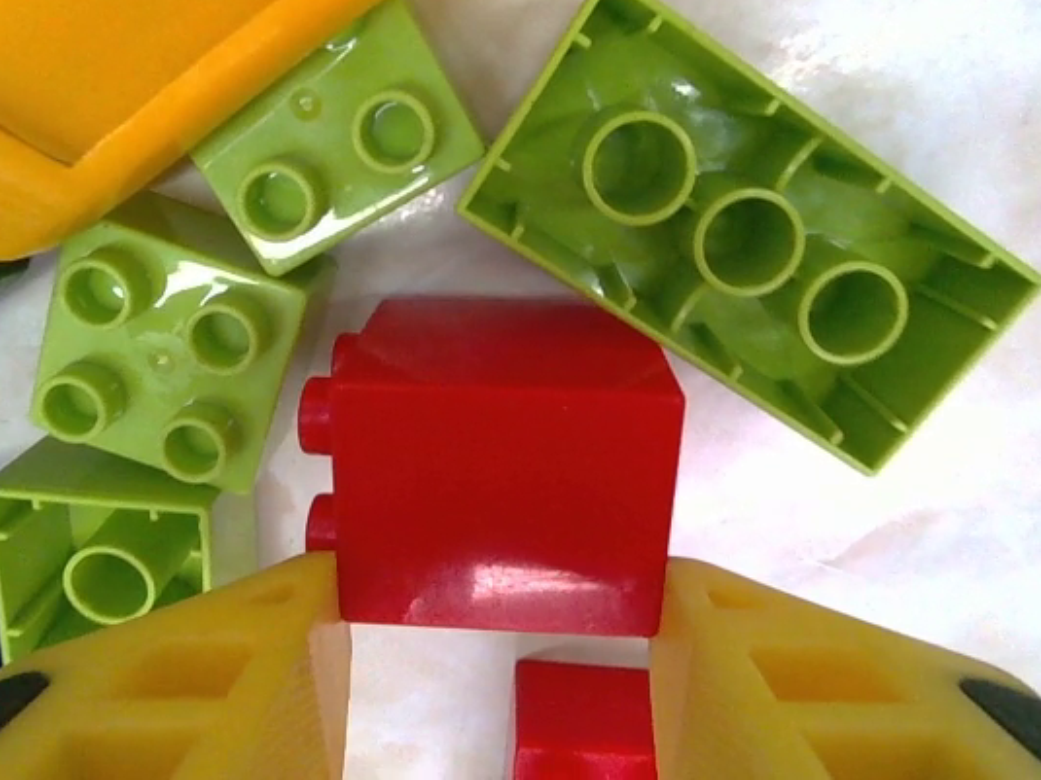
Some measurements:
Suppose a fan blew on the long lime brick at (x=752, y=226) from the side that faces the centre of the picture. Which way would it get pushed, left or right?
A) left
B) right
B
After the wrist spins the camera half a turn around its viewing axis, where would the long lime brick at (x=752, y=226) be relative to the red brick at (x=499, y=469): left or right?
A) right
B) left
B
